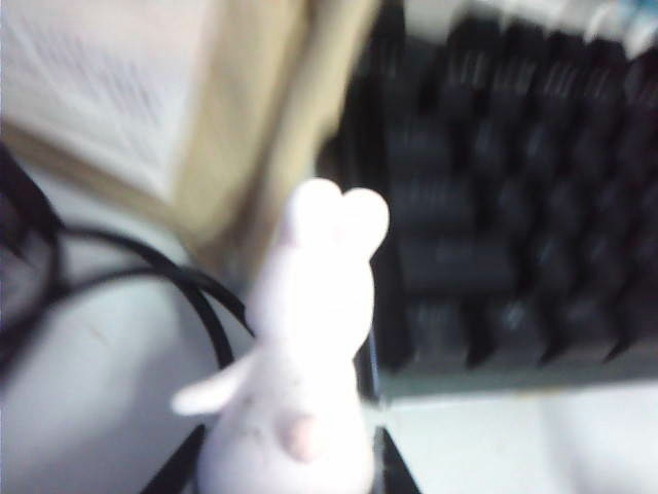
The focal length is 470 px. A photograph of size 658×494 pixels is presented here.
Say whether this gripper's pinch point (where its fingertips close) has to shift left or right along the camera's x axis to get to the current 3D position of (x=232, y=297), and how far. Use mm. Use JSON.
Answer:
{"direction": "left", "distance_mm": 22}

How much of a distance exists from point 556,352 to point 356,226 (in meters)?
0.076

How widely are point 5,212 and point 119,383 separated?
0.055 m

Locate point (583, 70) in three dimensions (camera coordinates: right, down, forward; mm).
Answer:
(85, -61, 162)

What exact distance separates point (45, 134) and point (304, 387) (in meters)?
0.087

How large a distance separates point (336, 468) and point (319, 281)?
33 mm

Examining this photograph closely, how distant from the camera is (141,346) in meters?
0.130

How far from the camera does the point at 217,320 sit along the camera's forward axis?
137 millimetres

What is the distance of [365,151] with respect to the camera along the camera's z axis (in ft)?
0.464

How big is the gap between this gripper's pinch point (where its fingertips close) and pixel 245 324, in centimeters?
4.9

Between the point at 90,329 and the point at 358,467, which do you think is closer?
the point at 358,467

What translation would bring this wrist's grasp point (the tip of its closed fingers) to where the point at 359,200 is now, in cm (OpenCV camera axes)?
(1.4, -4.8, 0.2)

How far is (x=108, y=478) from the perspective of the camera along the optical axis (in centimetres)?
11.6

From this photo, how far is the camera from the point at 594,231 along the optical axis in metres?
0.141

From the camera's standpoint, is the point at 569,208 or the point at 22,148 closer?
the point at 22,148

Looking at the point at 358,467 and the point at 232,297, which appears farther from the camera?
the point at 232,297

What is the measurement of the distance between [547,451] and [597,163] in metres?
0.094

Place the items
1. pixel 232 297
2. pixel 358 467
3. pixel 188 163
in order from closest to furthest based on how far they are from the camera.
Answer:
1. pixel 358 467
2. pixel 188 163
3. pixel 232 297

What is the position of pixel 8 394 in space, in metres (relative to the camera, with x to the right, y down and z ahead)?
(-0.083, 0.037, 0.117)

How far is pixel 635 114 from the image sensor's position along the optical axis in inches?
6.46

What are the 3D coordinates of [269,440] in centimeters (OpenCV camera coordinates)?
(-1.1, 3.2, 7.8)

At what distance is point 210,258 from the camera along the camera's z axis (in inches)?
5.24

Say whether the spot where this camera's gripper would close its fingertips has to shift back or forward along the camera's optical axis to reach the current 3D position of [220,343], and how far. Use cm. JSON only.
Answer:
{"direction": "forward", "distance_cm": 4.0}

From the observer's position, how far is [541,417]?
0.156m

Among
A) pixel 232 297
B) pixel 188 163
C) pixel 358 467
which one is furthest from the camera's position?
pixel 232 297

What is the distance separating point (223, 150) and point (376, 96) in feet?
0.174

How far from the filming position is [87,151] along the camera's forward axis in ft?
0.371
